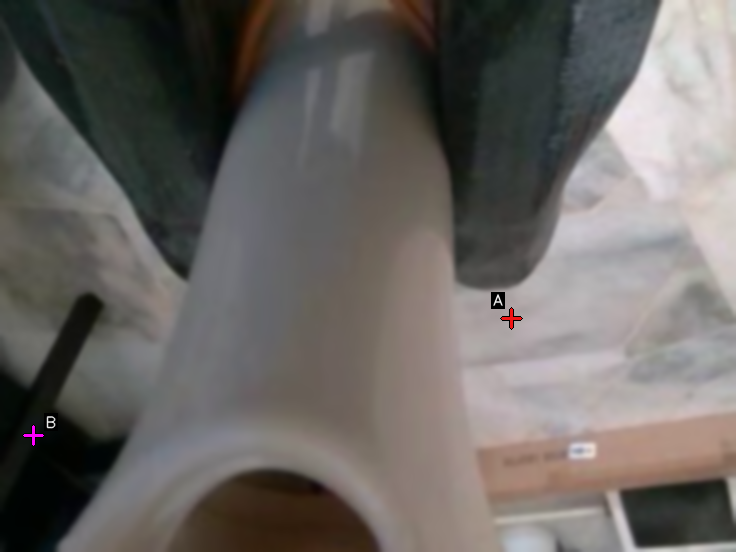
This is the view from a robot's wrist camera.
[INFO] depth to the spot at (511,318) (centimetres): 119.3
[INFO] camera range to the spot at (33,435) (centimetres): 111.0
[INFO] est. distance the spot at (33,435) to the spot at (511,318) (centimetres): 72.0
